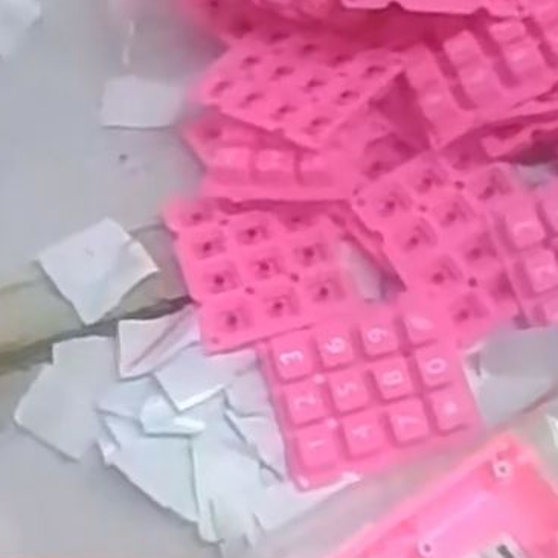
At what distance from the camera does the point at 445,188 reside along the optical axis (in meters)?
0.332

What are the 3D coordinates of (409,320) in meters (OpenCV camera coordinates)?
(0.040, 0.013, 0.319)

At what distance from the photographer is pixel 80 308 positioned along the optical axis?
1.121 ft

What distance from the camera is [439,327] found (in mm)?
320

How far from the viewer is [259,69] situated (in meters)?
0.353

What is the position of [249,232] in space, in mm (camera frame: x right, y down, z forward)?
(-10, -15, 341)

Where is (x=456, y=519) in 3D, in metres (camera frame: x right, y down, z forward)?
(0.047, 0.063, 0.274)

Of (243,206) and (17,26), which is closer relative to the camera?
(243,206)

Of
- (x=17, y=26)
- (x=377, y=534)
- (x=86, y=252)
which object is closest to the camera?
(x=377, y=534)

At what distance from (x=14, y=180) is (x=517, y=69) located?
183mm

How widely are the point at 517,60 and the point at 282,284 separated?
101mm

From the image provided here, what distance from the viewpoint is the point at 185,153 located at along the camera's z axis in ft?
1.203

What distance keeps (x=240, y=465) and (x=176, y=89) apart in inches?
5.65

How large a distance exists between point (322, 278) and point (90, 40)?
141 millimetres

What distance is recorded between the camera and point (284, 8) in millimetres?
345

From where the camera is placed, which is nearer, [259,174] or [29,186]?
[259,174]

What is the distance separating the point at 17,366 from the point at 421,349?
0.131 m

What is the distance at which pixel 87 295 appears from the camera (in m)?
0.343

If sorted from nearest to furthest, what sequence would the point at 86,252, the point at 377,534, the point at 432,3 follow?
1. the point at 377,534
2. the point at 432,3
3. the point at 86,252

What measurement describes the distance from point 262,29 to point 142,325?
0.111m

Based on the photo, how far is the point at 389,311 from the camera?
0.325m

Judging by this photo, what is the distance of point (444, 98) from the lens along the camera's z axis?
323 millimetres
